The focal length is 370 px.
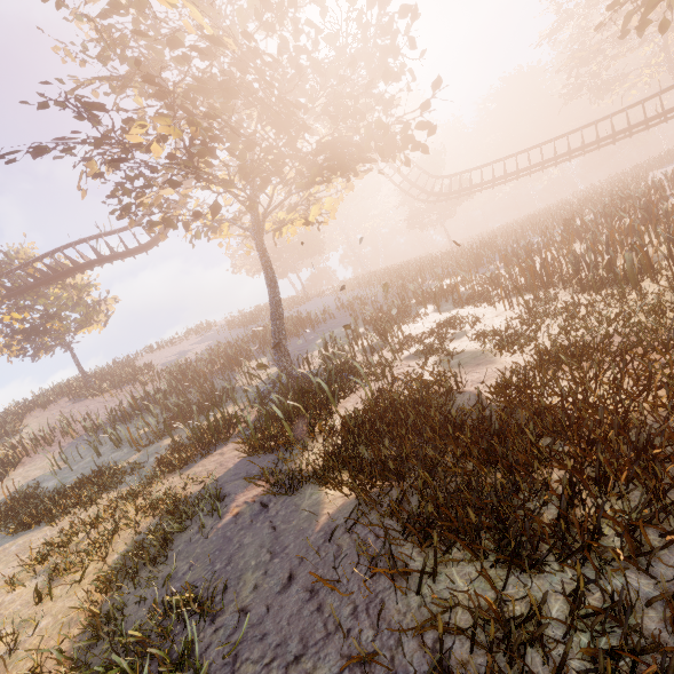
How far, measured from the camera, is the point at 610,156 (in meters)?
59.7

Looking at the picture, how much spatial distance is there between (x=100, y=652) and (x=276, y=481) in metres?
3.01

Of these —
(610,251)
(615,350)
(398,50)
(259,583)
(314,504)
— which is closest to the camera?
(259,583)

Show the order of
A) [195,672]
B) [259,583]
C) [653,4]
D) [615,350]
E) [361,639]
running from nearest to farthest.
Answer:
[361,639] < [195,672] < [259,583] < [615,350] < [653,4]

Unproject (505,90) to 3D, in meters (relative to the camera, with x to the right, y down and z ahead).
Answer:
(34.26, -50.06, 77.04)

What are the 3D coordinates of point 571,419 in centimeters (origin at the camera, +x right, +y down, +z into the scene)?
(289, 103, 456)

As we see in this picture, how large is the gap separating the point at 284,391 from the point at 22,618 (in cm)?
787

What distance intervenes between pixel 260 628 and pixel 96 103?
36.5 feet

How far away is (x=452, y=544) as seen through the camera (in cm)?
354

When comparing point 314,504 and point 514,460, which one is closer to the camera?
point 514,460

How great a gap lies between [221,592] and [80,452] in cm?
1489

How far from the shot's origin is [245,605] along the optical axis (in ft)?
13.5

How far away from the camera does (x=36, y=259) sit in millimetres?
23129

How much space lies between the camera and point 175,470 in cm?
967

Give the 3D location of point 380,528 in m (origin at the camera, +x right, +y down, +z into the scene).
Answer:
(0.54, 2.39, 4.51)

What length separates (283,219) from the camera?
15.8m

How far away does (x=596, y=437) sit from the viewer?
4.15 metres

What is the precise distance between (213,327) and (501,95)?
72.2 m

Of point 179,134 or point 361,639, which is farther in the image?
point 179,134

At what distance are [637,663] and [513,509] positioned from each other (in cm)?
172

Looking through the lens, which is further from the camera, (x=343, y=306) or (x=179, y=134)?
(x=343, y=306)

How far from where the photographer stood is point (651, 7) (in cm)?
1298

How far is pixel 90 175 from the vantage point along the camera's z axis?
10327 millimetres
